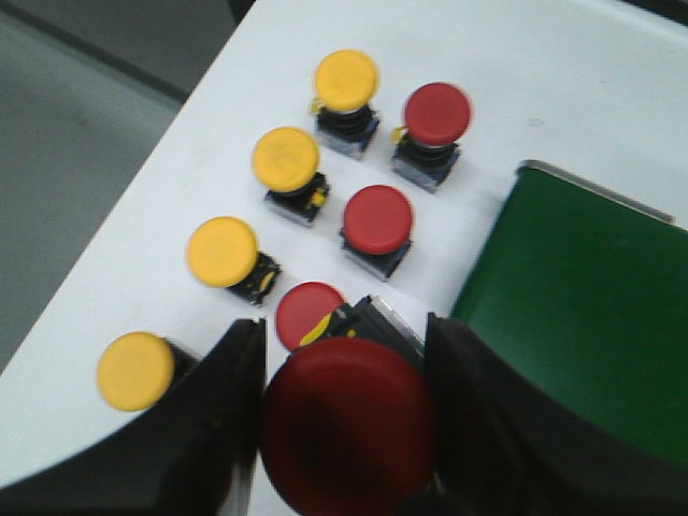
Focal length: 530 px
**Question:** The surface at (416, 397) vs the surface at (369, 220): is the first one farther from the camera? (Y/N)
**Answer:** N

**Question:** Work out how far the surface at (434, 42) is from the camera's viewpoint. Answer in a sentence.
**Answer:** The camera sees the surface at (434, 42) at a depth of 39.1 centimeters.

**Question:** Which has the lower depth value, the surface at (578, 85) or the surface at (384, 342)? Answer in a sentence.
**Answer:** Of the surface at (578, 85) and the surface at (384, 342), the shallower in depth is the surface at (384, 342).

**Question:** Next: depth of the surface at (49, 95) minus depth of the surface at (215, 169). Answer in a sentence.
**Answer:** With the surface at (215, 169) set to zero depth, the surface at (49, 95) sits at 93.5 centimeters.

